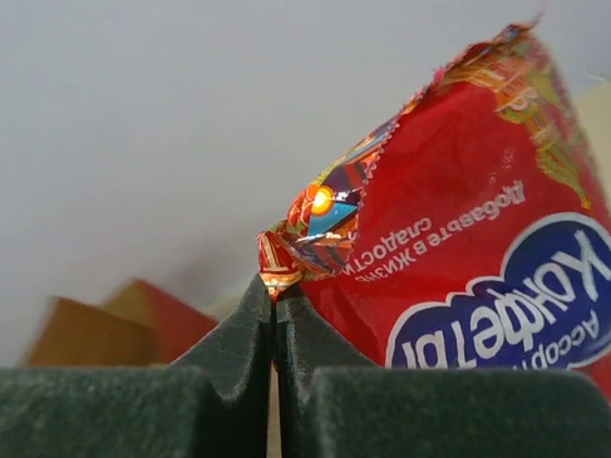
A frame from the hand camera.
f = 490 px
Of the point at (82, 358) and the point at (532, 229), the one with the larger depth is the point at (82, 358).
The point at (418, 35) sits 51.2 cm from the camera.
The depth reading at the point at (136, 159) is 54.5 cm.
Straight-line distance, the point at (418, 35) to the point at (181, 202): 33.7 cm.
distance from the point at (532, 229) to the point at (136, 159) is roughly 47.5 cm
